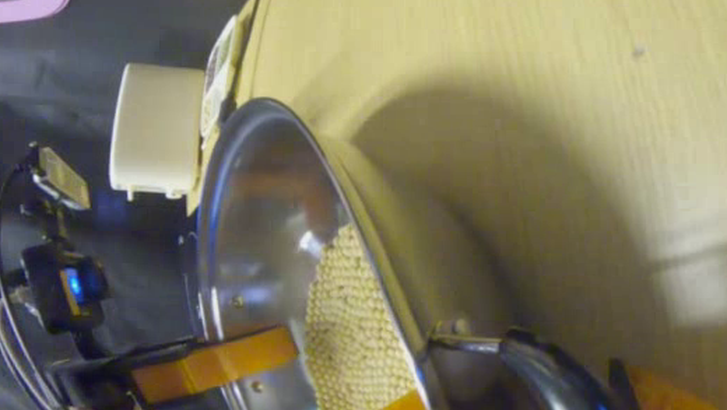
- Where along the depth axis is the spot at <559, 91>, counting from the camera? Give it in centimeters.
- 15.1cm
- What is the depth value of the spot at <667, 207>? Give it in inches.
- 4.5in
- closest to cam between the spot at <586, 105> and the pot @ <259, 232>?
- the spot at <586, 105>
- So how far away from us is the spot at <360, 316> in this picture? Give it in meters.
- 0.245m
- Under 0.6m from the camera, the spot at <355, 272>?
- yes
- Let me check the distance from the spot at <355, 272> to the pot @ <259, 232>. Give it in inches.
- 3.6in
